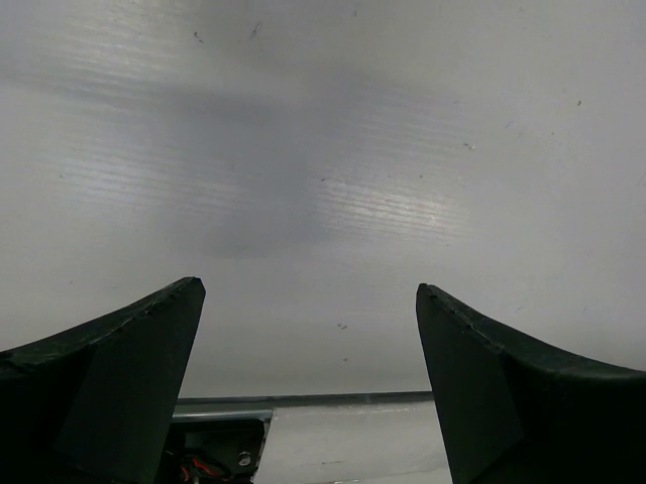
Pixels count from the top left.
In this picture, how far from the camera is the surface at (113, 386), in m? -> about 0.089 m
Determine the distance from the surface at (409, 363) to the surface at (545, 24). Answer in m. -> about 0.273 m
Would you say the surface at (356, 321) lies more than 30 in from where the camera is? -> nope
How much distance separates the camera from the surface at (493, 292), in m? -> about 0.331 m
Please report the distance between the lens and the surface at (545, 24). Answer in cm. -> about 21.8 cm
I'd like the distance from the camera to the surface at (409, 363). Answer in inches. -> about 14.1 in
